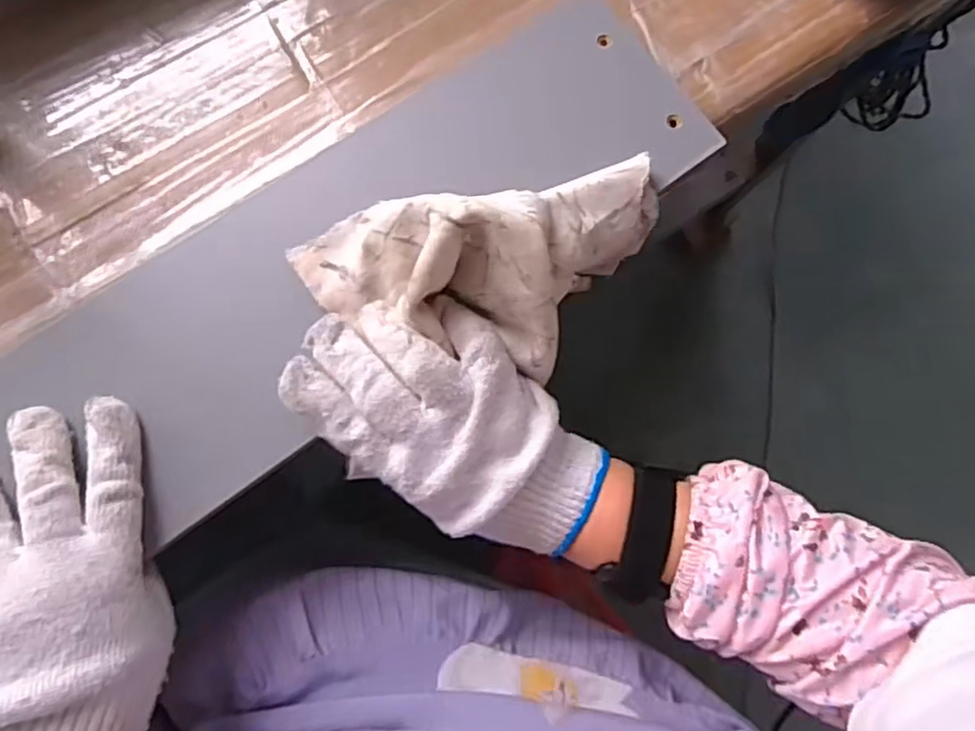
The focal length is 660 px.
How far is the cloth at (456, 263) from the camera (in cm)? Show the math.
Edges: (293, 271), (658, 207)
Physical size ≈ 18.4 cm
Size in pixels = √((658 - 293)² + (271 - 207)²) = 371 px
Distance from the camera = focal length · physical size / size in pixels = 660 · 18.4 / 371 = 32.7 cm
